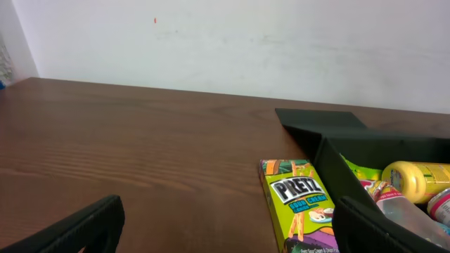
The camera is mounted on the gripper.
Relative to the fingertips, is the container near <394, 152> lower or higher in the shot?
higher

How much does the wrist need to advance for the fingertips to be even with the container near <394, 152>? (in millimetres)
220 mm

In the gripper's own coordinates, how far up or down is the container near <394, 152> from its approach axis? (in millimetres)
down: 112 mm

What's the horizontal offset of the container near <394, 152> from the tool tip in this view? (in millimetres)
right: 252 mm

